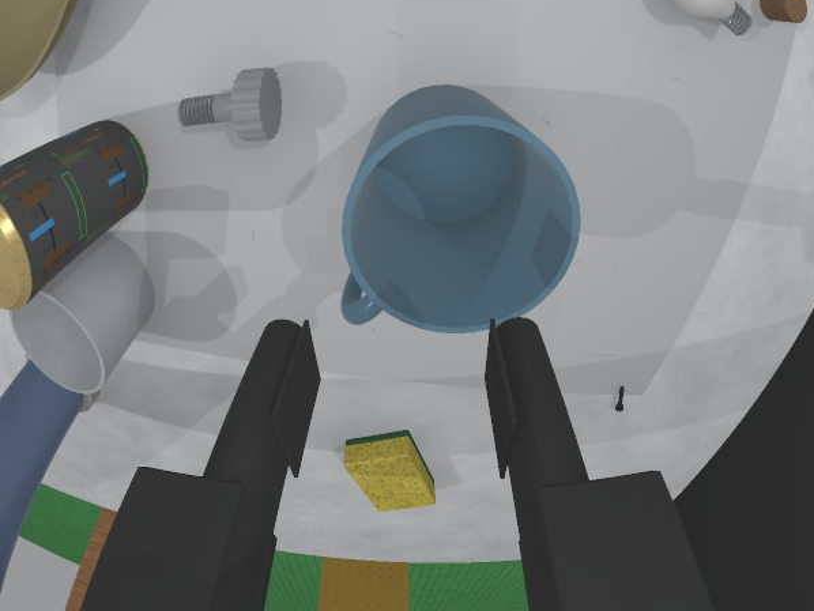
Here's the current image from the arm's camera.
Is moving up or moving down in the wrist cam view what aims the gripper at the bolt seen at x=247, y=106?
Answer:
up
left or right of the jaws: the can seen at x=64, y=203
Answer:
left
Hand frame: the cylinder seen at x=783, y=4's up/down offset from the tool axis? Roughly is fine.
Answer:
up: 13 cm
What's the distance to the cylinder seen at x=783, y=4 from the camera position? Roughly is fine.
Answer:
16 cm
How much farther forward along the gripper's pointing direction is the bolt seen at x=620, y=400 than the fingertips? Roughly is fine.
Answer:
16 cm
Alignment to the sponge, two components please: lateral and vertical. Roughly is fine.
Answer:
left: 3 cm and down: 25 cm
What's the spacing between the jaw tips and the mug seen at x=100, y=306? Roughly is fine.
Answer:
22 cm
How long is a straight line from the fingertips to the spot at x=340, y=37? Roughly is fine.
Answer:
18 cm
